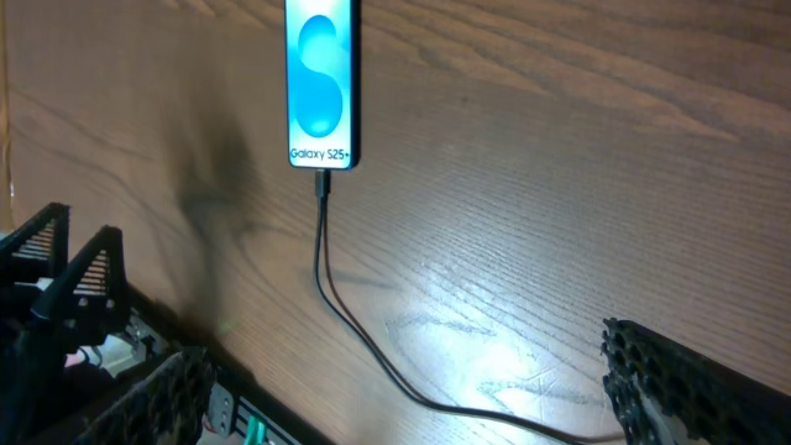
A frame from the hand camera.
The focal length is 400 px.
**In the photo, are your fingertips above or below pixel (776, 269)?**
below

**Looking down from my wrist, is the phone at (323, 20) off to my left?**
yes

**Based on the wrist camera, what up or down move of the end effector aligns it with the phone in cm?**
8.5 cm up

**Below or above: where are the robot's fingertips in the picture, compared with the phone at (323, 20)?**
below

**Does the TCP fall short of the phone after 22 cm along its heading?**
yes

